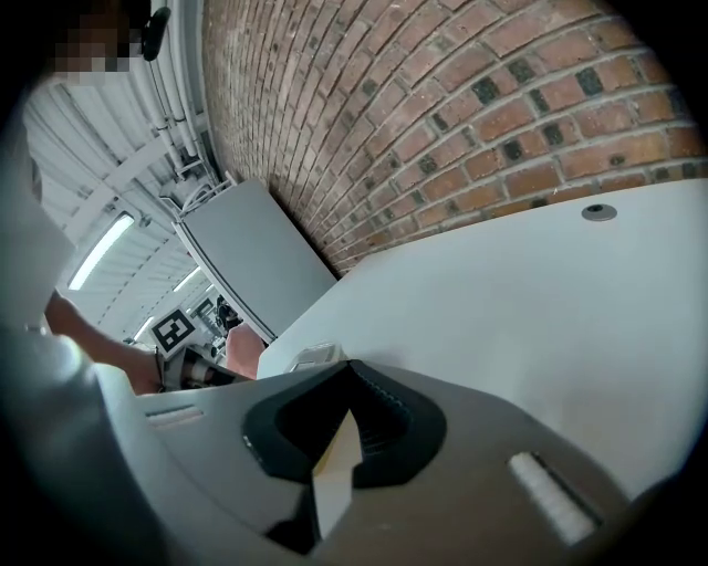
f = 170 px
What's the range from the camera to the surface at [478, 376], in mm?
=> It's 113 mm away.
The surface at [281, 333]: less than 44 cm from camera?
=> No
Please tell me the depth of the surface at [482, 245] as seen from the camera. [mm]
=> 250 mm.
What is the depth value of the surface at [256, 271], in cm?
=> Roughly 81.5 cm.
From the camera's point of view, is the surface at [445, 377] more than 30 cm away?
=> No
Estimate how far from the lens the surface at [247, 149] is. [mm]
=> The camera is 808 mm from the surface at [247, 149].
